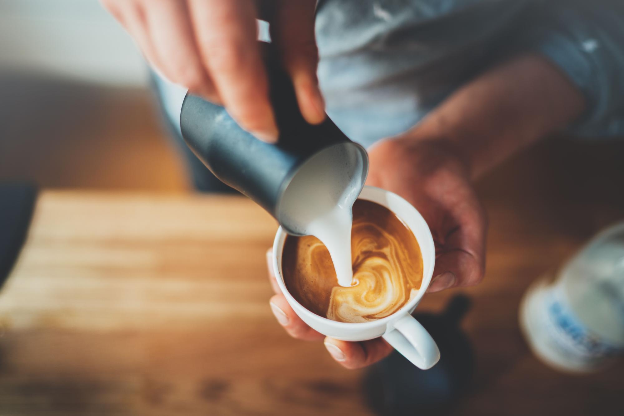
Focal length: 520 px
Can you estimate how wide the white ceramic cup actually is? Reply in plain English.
Around 4.3 inches, I'd say.
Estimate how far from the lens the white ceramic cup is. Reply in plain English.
Roughly 11.5 inches.
